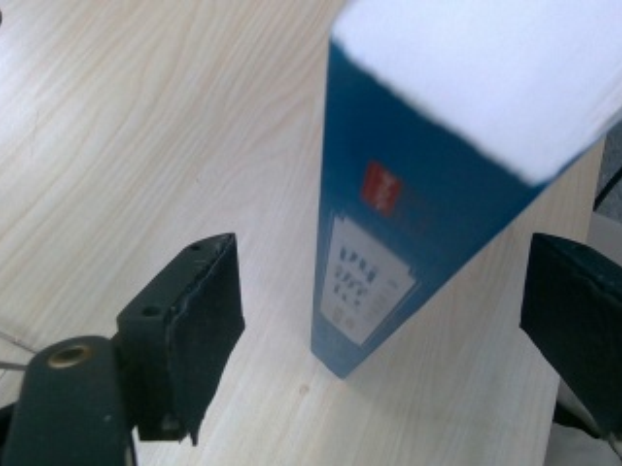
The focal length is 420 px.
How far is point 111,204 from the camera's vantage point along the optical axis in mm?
301

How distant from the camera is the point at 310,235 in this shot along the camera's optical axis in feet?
0.98

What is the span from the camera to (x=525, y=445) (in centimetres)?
25.2

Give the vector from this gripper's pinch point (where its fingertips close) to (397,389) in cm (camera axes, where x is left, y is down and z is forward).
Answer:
(-3.7, 9.2, 15.1)

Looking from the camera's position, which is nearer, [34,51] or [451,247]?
[451,247]

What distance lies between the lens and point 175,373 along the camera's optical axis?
72mm

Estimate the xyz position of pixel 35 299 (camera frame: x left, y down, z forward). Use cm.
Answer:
(17.2, 4.2, 27.4)

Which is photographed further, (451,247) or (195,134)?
(195,134)

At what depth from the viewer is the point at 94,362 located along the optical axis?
0.07 metres

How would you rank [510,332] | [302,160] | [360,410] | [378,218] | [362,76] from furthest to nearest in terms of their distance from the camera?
[302,160] > [510,332] > [360,410] > [378,218] > [362,76]

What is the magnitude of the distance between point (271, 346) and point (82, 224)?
153mm

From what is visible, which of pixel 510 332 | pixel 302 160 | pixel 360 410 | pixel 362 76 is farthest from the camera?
pixel 302 160

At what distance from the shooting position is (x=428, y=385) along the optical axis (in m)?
0.26

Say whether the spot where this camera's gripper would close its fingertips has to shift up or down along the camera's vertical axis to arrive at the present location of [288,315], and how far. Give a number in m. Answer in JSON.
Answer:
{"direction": "down", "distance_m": 0.048}

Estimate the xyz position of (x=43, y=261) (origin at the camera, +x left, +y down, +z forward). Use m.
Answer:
(0.173, 0.018, 0.284)

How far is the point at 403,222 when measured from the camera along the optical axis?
2.53 inches

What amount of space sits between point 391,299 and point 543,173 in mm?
58

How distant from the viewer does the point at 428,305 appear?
0.28 m

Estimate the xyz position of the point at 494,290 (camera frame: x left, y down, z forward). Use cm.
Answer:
(-13.1, 4.1, 29.1)

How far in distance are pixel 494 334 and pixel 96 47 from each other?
1.248 ft

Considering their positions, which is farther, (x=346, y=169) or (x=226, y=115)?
(x=226, y=115)

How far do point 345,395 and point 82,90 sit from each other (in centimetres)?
30.0

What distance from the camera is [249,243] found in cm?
29.6

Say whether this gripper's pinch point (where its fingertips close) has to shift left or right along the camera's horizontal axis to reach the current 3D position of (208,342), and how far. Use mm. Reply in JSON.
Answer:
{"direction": "left", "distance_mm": 38}

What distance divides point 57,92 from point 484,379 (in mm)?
376

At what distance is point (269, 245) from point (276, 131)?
0.10m

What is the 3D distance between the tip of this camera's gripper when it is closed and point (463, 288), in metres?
0.20
